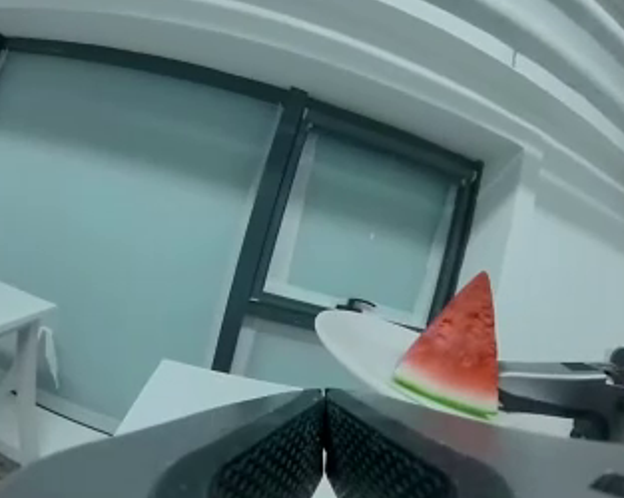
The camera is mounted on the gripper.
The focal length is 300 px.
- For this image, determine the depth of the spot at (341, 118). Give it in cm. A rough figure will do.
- approximately 117 centimeters
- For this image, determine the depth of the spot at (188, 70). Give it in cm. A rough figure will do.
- approximately 112 centimeters
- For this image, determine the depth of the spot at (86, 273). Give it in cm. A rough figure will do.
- approximately 113 centimeters
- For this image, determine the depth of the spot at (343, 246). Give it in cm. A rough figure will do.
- approximately 127 centimeters
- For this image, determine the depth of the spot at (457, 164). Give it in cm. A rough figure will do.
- approximately 124 centimeters
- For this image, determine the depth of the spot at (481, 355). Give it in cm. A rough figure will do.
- approximately 13 centimeters
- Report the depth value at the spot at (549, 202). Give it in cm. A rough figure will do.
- approximately 108 centimeters
